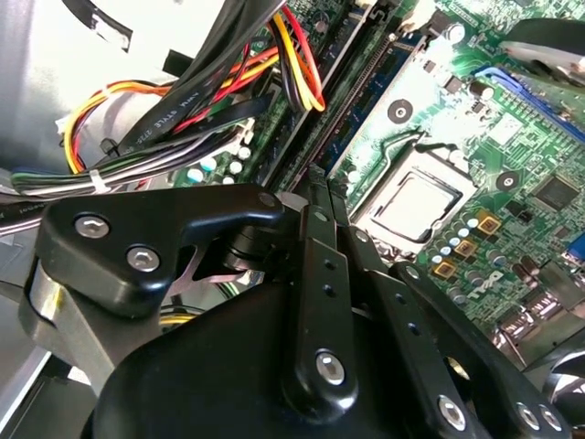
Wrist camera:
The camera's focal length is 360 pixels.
Let me know the depth of the point at column 375, row 157.

From where the picture was taken, the point at column 375, row 157 is about 18.3 cm away.

how much farther is the point at column 355, row 135 compared to the point at column 173, row 231

The additional distance from the camera to the point at column 355, row 135, beyond the point at column 173, row 231, is 9.0 cm.

What distance is the point at column 197, row 209 from the camera at?

The distance from the camera to the point at column 197, row 209 comes out to 9.5 cm.

What is the distance between the point at column 197, row 209 and the point at column 375, row 157, measured point to point?

The estimated distance from the point at column 375, row 157 to the point at column 197, row 209 is 11.4 cm.

i need the depth for the point at column 328, row 68

In camera coordinates, the point at column 328, row 68 has a depth of 13.6 cm.

Along the viewing direction, how far away is the point at column 580, row 87?

The distance from the camera to the point at column 580, row 87 comes out to 11.2 cm.

Could you estimate how far the point at column 330, row 303 is from the camera?

Relative to the camera, the point at column 330, row 303 sits at a depth of 8.0 cm.

